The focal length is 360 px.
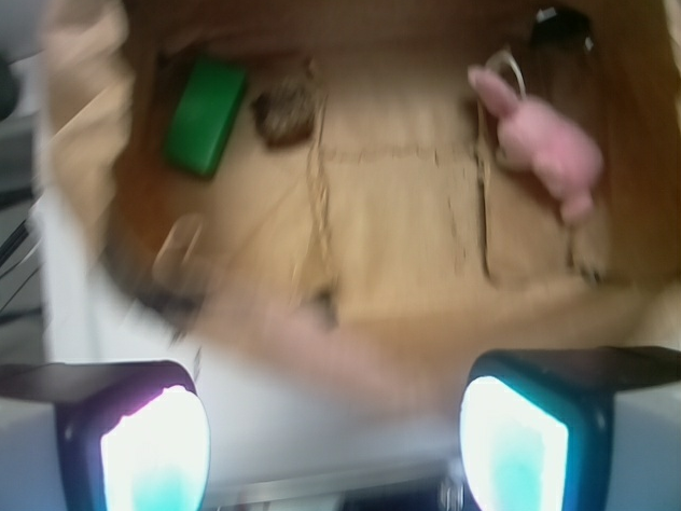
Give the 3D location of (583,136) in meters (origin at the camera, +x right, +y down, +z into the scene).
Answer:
(0.146, -0.072, 0.209)

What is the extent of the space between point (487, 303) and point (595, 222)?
0.287 feet

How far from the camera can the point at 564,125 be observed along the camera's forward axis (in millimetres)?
203

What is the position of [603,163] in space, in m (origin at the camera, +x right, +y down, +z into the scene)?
(0.165, -0.057, 0.217)

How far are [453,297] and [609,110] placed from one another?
14.9cm

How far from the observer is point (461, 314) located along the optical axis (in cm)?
22.6

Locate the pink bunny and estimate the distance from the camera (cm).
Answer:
(539,141), 19.9 cm

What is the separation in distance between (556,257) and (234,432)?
0.771 ft

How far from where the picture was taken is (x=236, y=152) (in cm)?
23.2

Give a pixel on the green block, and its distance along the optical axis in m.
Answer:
(207, 114), 0.224 m

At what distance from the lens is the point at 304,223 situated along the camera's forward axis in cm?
23.1

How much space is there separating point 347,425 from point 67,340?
7.04 inches

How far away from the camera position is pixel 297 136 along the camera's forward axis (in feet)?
0.778

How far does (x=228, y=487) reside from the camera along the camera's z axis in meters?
0.197

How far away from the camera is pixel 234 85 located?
0.746ft

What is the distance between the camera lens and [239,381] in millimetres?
208
